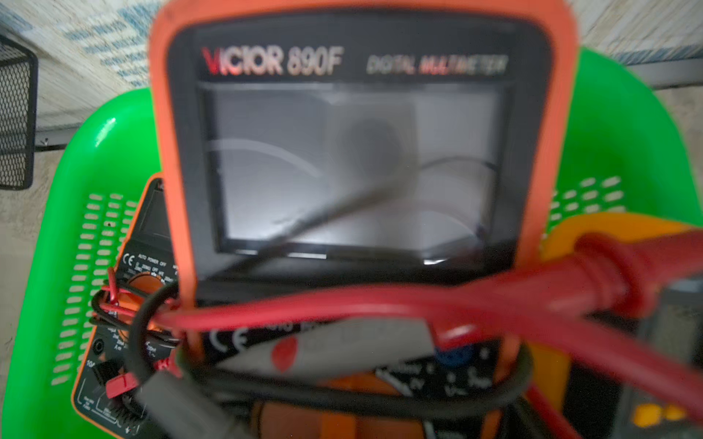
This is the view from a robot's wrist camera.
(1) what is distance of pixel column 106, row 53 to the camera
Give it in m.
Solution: 0.236
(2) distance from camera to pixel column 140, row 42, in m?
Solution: 0.225
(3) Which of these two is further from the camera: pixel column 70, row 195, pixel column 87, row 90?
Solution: pixel column 87, row 90
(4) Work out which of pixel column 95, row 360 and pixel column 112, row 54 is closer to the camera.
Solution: pixel column 95, row 360
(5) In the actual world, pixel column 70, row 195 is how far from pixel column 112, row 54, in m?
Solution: 0.143
